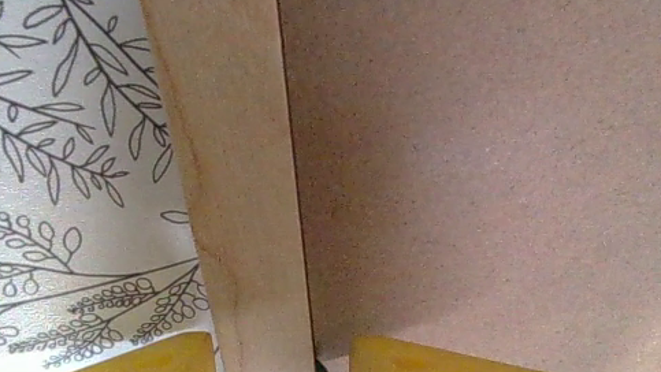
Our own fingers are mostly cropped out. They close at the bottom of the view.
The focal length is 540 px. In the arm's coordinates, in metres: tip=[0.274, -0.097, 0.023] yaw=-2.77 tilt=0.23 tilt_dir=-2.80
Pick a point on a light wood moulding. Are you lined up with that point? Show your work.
Light wood moulding: pixel (216, 105)
Spot straight below the gripper: (303, 347)
Error right in the picture ≈ -0.012 m
Error up in the picture ≈ 0.047 m
Picture right, in the arm's axes = (cos(yaw), sin(yaw)) = (cos(-2.77), sin(-2.77)) = (-0.932, -0.363)
Picture up, in the arm's axes = (-sin(yaw), cos(yaw)) = (0.363, -0.932)
Move = error right * picture right + error up * picture up = -0.012 * (-0.932, -0.363) + 0.047 * (0.363, -0.932) = (0.028, -0.039) m
Target = tip + move = (0.274, -0.097) + (0.028, -0.039) = (0.302, -0.136) m
Length of the move = sqrt(0.028^2 + (-0.039)^2) = 0.048 m
Lined up (within 0.02 m)? 0.048 >= 0.02, so no
